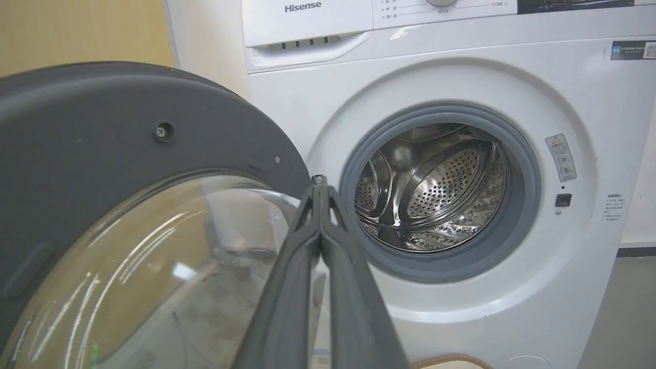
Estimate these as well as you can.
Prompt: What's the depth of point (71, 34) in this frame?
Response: Roughly 59.8 cm.

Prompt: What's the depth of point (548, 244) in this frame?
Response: Roughly 42.5 cm.

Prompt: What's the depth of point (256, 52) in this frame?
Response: Roughly 40.4 cm.

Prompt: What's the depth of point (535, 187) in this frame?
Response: Roughly 39.6 cm.

